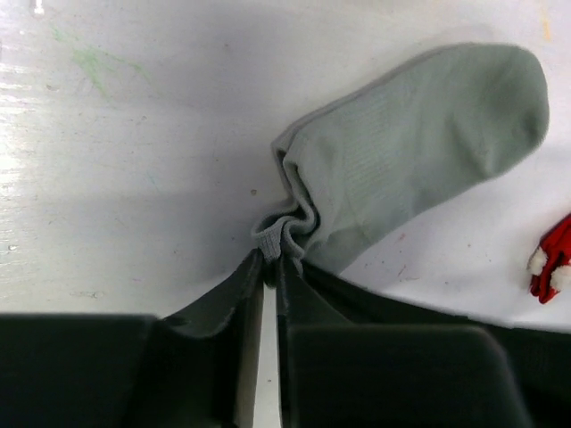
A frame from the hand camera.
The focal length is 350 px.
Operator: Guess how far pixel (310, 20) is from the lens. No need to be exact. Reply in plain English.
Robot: Approximately 13 cm.
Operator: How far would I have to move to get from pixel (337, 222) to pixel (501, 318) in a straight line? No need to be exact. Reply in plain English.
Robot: The distance is about 26 cm.
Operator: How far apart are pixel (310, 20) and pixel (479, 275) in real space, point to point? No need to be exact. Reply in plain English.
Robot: 24 cm or so.
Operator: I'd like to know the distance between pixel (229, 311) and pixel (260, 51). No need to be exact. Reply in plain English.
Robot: 9 cm or so.
